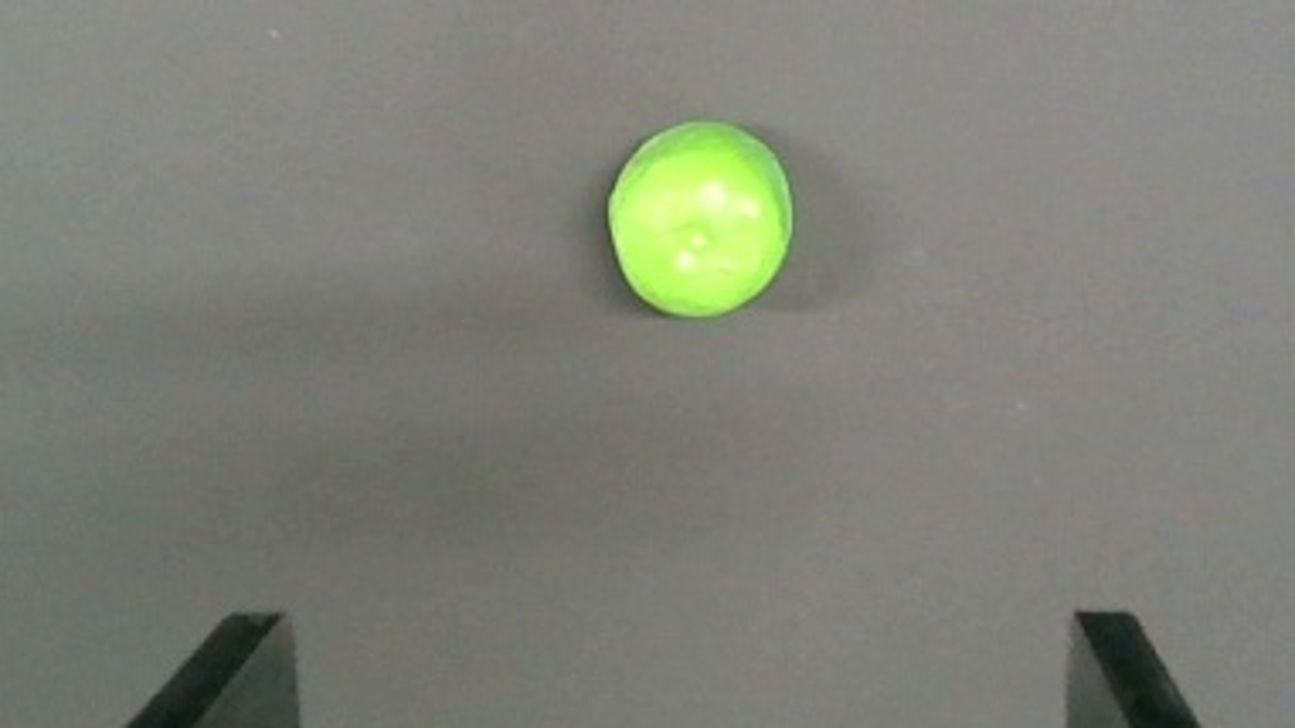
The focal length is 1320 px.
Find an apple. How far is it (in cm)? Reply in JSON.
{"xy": [701, 222], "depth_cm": 51.3}
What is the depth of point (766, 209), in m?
0.523
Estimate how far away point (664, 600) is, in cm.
62.0
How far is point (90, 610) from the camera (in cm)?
62.1
